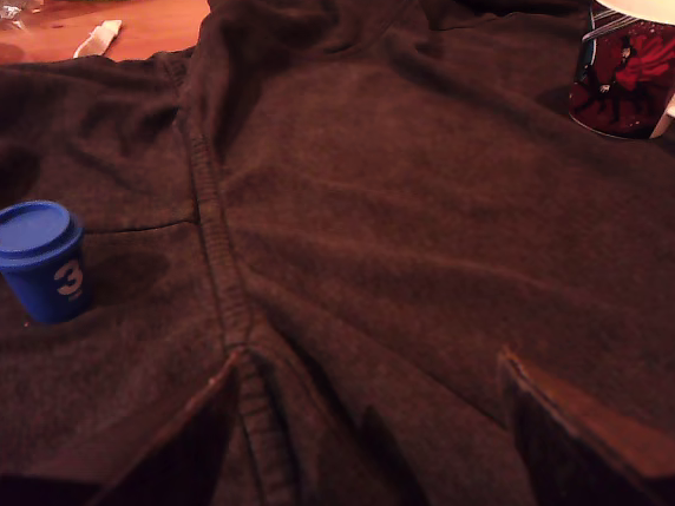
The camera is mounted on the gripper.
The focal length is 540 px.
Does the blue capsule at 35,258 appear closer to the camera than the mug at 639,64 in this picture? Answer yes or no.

yes

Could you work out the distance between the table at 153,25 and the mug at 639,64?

15.4 inches or so.

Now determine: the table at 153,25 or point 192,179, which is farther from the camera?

The farther one is the table at 153,25.

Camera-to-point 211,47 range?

Looks like 14.6 inches.

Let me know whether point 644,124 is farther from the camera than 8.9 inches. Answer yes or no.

yes

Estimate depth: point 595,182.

Approximately 12.5 inches.

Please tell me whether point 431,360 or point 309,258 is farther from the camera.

That's point 309,258.

